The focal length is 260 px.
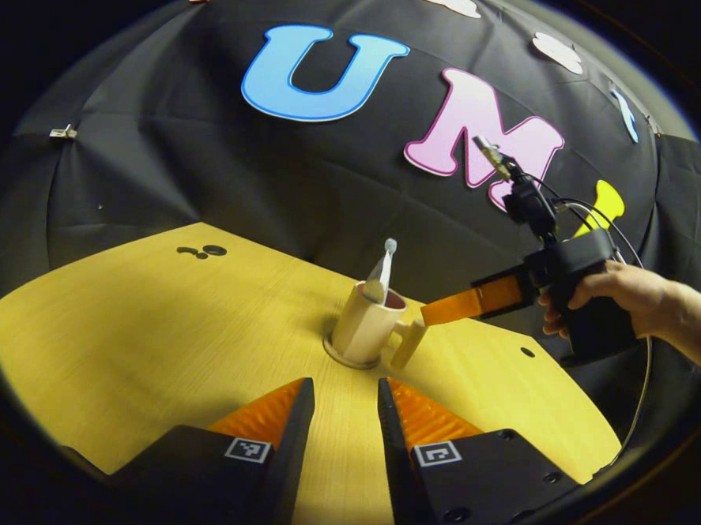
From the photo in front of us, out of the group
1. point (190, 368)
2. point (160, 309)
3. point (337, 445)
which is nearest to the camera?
point (337, 445)

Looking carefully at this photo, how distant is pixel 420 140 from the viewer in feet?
1.455

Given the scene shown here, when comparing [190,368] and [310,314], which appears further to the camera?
[310,314]

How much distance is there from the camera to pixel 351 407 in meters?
0.236

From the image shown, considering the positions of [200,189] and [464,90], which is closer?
[464,90]

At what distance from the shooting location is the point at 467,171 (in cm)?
46.4

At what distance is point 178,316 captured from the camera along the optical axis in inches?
10.53

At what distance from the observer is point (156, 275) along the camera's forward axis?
1.056 ft

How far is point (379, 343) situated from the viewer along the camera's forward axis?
31.6cm

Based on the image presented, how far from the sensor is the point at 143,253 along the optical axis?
358 millimetres

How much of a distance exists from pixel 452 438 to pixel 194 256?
0.516 meters

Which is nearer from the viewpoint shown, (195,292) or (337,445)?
(337,445)

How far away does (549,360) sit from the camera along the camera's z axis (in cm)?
54.4

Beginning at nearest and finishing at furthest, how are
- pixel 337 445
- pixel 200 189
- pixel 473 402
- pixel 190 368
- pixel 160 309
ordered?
pixel 337 445, pixel 190 368, pixel 160 309, pixel 473 402, pixel 200 189

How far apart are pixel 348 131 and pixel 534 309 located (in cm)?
78.0

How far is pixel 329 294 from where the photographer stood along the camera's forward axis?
508mm

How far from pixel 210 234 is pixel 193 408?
51.6 cm

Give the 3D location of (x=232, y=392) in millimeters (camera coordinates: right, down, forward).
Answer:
(-117, 145, 199)

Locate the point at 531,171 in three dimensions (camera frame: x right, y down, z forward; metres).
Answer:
(0.420, -0.244, 0.442)

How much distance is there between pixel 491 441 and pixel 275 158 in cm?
58.5

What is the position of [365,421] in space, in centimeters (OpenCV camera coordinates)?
(1.6, 19.2, 22.0)

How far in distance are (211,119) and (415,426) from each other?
2.198 feet

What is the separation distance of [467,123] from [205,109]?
1.931ft
